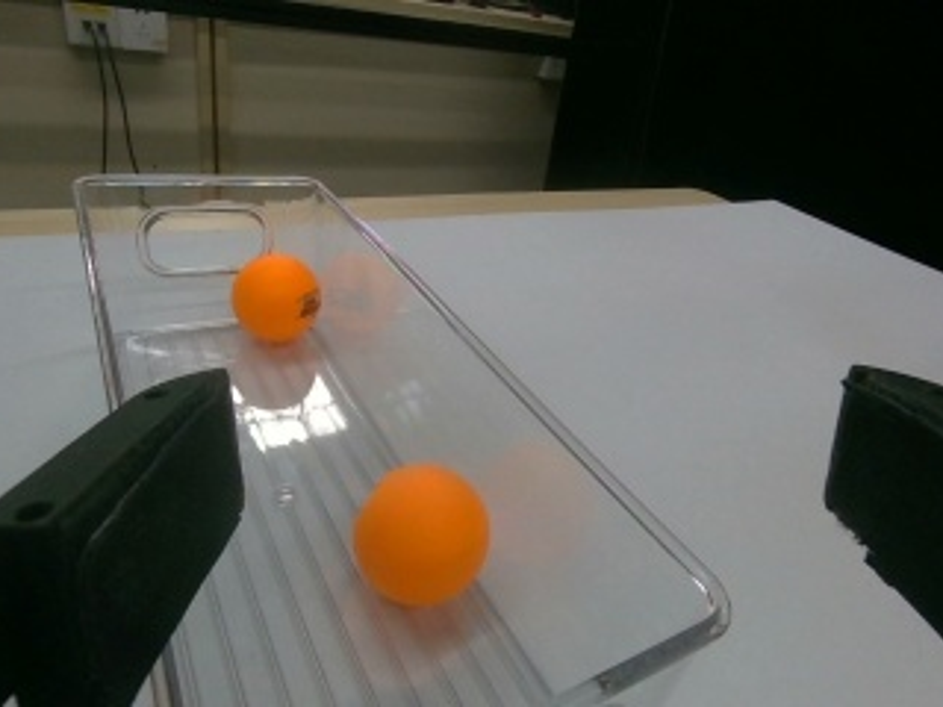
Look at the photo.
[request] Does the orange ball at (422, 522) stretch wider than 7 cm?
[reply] no
